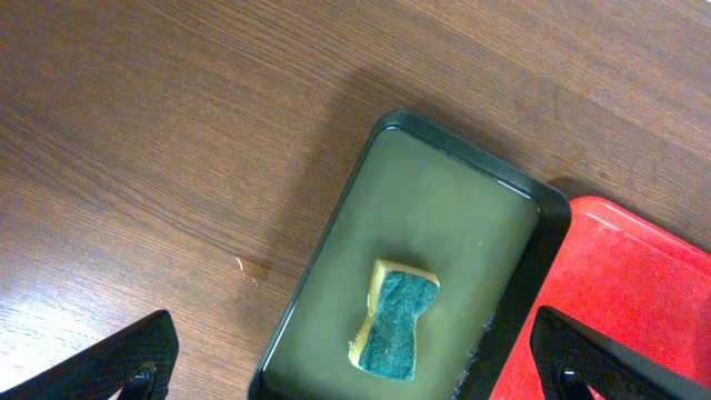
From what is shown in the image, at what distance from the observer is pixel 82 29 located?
295 millimetres

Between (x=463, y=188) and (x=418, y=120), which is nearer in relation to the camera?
(x=418, y=120)

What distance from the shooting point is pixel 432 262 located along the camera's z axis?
33.0cm

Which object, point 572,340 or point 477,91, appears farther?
point 477,91

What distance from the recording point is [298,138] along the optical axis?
0.32 meters

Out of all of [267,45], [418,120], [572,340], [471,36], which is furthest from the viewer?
[471,36]

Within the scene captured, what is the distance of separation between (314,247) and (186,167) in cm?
13.0

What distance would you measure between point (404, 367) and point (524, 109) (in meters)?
0.26

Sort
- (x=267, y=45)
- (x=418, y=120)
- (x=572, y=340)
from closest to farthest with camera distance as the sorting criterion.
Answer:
(x=572, y=340) → (x=418, y=120) → (x=267, y=45)

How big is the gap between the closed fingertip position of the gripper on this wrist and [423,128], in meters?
0.23

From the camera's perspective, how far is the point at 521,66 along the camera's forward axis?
34.0 centimetres

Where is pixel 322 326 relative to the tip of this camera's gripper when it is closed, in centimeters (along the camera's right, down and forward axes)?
(-2.9, 7.7, 22.4)

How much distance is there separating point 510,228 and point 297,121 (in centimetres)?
21.9

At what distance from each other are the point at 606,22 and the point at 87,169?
1.622ft

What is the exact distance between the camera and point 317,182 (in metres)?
0.32

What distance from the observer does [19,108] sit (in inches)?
11.43

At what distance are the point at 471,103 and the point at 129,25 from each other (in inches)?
12.00

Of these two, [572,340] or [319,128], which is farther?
[319,128]

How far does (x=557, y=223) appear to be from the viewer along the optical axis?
312 mm

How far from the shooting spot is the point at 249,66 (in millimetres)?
311

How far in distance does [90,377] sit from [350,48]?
0.31m

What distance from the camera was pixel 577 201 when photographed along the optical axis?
337 mm

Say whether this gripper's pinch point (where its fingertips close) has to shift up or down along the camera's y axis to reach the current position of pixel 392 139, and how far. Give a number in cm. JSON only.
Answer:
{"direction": "up", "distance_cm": 8.8}

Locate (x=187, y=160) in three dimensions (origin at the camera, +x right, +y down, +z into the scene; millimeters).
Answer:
(-145, -34, 306)

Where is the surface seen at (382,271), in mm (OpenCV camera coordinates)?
(22, 60, 306)

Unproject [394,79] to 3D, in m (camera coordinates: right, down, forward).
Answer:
(0.034, -0.110, 0.326)

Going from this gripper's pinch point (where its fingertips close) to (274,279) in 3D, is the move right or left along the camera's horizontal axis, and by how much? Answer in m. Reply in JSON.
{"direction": "left", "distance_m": 0.071}
